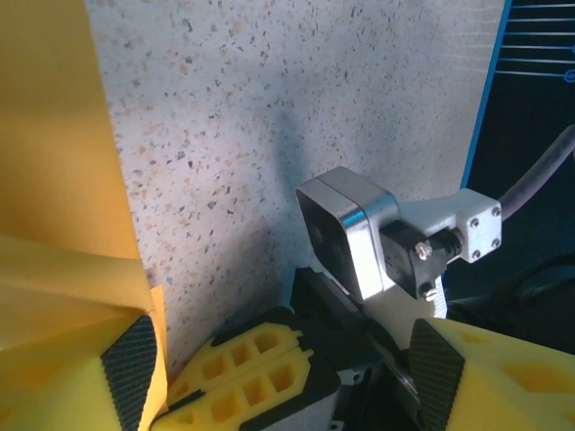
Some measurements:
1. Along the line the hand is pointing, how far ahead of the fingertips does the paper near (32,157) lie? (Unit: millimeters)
16 millimeters
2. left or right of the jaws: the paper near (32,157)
left
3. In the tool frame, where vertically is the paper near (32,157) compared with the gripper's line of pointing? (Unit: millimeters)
up: 40 millimeters
